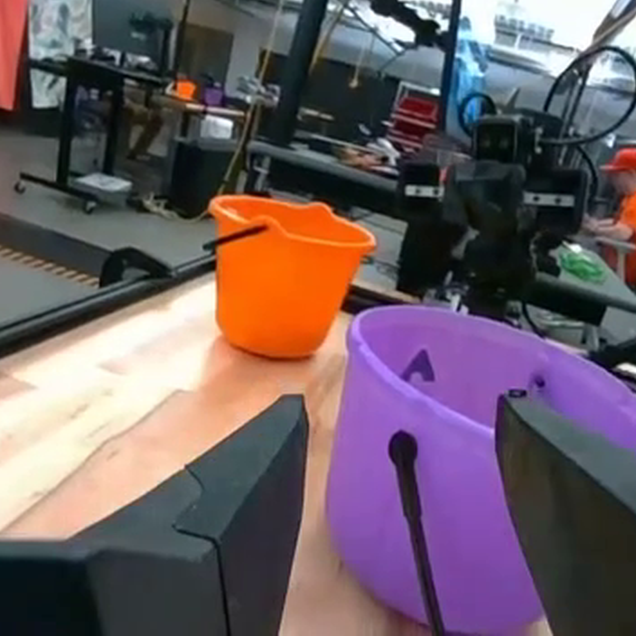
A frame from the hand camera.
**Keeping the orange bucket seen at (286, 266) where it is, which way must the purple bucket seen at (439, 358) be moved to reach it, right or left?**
Left

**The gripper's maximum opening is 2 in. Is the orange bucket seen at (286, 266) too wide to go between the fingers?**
Yep

